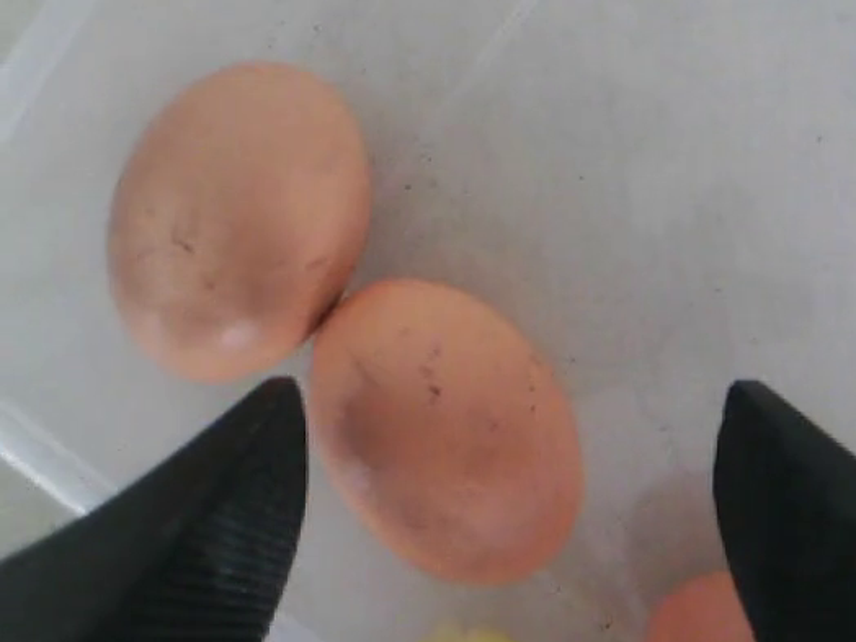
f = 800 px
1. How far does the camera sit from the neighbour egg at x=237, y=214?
About 13.0 cm.
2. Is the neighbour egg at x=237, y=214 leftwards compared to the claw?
Yes.
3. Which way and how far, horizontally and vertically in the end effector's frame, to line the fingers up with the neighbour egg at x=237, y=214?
Left: 4.5 cm, then up: 2.8 cm.
